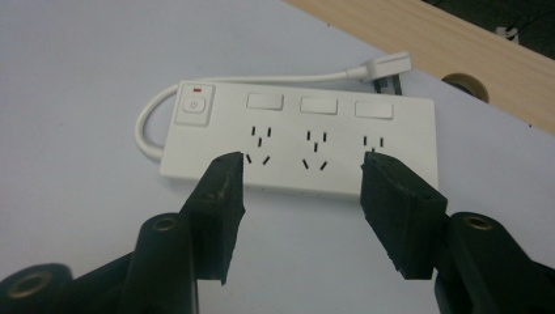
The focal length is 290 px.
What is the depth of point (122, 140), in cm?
25.6
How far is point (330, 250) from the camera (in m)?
0.219
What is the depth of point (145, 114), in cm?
25.8
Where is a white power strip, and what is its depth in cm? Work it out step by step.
Position in the image: (303, 131)
Opposite edges: (169, 129), (436, 152)
Span in pixels = sqrt((436 - 169)^2 + (152 - 129)^2) = 268 px
True span: about 20.9 cm
Distance = focal length * true span / span in pixels = 290 * 20.9 / 268 = 22.6 cm
